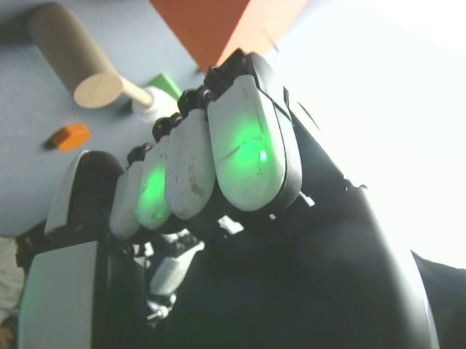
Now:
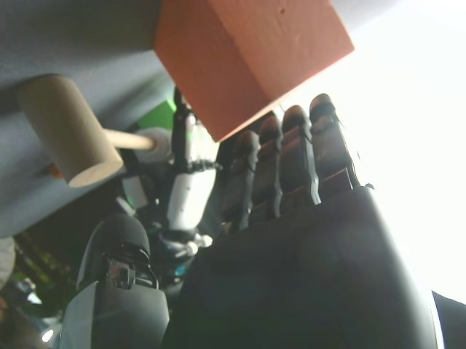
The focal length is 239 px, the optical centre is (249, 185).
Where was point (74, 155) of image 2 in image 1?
[77, 66]
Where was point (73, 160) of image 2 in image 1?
[77, 70]
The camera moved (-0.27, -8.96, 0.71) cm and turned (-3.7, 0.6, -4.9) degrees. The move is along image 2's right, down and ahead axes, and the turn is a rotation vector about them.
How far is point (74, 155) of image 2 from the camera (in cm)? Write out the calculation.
Match in image 1: (77, 66)
Lens distortion: small
With the camera's turn undone = (77, 66) rotated by (3.7, -0.6, 4.9) degrees = (79, 30)
Parallax in y = 30 - 155 = -125 px
Pixels from centre = 30 - 185 = -155 px
Depth = (focal length × move down - pixels from centre × move ahead) / parallax = (239 × (-8.96) - (-155) × 0.71) / (-125) = (-2141.44 - (-110.05)) / (-125) = -2031.39 / (-125) = 16.3 cm
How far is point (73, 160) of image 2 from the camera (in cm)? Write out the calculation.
Match in image 1: (77, 70)
Lens distortion: small
With the camera's turn undone = (77, 70) rotated by (3.7, -0.6, 4.9) degrees = (78, 34)
Parallax in y = 34 - 160 = -126 px
Pixels from centre = 34 - 185 = -151 px
Depth = (focal length × move down - pixels from centre × move ahead) / parallax = (239 × (-8.96) - (-151) × 0.71) / (-126) = (-2141.44 - (-107.21)) / (-126) = -2034.23 / (-126) = 16.1 cm
